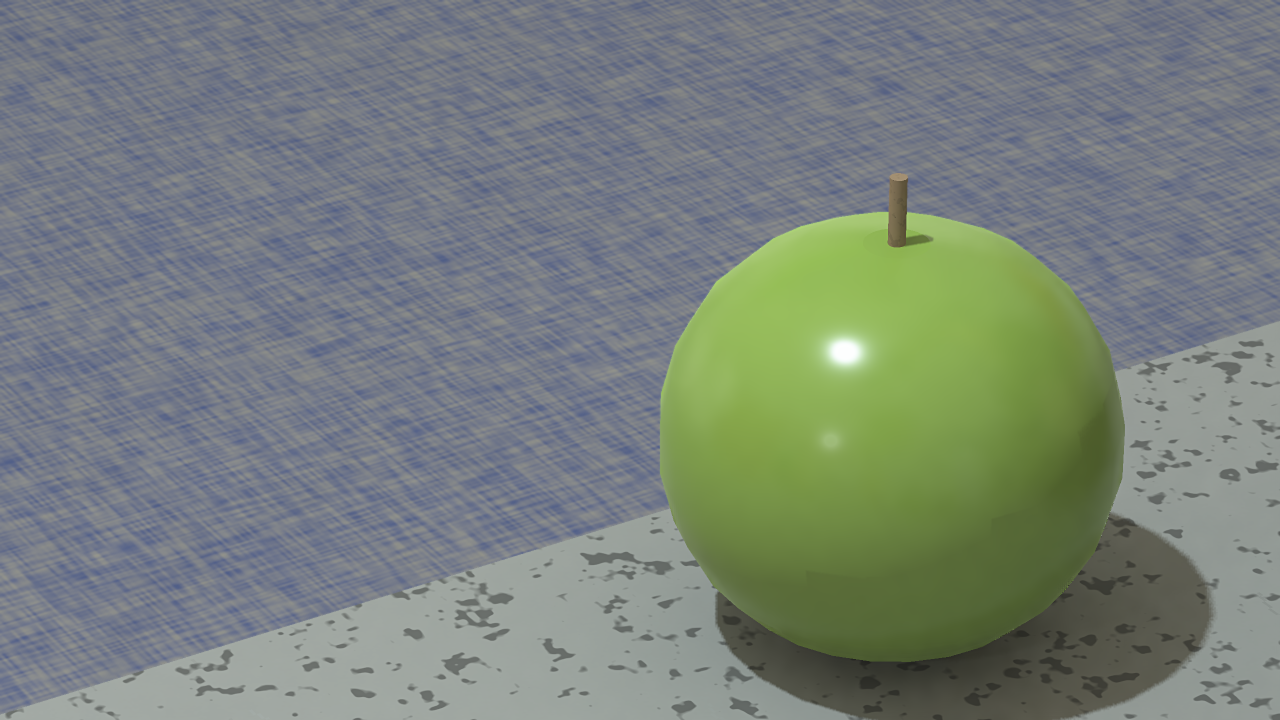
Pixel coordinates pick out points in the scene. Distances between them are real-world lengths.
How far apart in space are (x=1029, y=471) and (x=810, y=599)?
0.114 ft

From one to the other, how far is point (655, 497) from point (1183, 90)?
50.6 centimetres

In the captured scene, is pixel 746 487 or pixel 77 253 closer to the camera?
pixel 746 487

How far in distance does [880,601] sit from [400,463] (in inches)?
62.42

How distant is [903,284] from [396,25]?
6.603ft

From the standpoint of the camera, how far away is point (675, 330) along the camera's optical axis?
7.848ft

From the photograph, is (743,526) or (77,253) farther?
(77,253)

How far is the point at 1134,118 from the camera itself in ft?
8.53

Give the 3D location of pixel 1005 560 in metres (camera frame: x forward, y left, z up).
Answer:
(0.698, -0.050, -0.027)

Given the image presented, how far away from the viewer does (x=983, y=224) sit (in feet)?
8.18

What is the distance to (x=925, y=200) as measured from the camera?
251.5 cm

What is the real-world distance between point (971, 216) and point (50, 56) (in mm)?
501

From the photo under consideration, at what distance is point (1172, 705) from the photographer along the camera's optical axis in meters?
0.72

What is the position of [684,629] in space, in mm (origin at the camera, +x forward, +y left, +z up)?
(734, -6, -38)

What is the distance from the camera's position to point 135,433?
7.551ft

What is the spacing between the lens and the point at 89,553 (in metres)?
2.21

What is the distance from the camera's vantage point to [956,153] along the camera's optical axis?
8.408ft

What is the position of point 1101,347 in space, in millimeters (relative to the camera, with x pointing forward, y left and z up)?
(714, -64, 2)

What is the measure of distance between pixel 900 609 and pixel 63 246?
5.896 ft

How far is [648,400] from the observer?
233.1 cm
